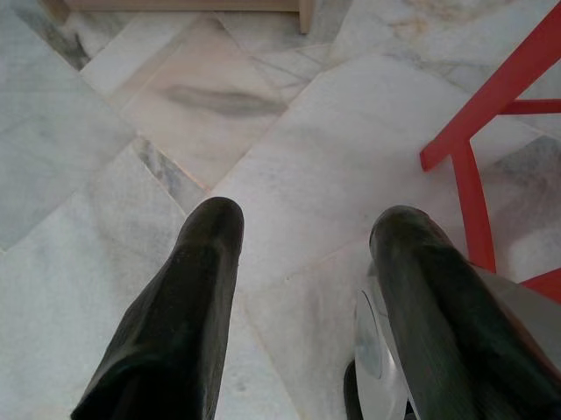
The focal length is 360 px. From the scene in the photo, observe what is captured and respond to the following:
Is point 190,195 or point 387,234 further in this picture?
point 190,195

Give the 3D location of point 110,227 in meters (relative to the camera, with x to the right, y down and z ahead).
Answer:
(-0.309, 0.032, 0.629)

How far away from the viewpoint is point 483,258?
426mm

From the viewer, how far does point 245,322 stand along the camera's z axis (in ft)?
1.792

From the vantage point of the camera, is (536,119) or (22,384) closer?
(22,384)

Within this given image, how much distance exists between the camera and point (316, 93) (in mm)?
684

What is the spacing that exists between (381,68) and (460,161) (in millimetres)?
297

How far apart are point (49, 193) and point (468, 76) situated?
0.822m

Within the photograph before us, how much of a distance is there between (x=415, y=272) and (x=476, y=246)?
421 millimetres

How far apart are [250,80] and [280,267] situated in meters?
0.384

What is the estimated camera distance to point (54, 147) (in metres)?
0.702

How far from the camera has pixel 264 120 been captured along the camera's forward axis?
0.674 metres

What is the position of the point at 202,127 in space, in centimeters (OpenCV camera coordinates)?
(-15.5, -15.8, 68.1)

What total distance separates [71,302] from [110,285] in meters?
0.070

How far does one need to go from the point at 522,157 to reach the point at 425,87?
0.211 m

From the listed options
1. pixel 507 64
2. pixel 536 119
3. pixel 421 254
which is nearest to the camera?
pixel 421 254

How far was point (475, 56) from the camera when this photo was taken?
682 millimetres

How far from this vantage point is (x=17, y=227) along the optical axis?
64.8 centimetres

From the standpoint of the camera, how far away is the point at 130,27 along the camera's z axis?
0.800 m

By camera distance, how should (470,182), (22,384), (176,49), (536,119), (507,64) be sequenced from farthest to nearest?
1. (176,49)
2. (536,119)
3. (22,384)
4. (470,182)
5. (507,64)

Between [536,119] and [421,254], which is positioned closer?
[421,254]

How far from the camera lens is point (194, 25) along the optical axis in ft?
2.564

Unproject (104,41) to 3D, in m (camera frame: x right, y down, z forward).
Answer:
(-0.403, -0.378, 0.793)
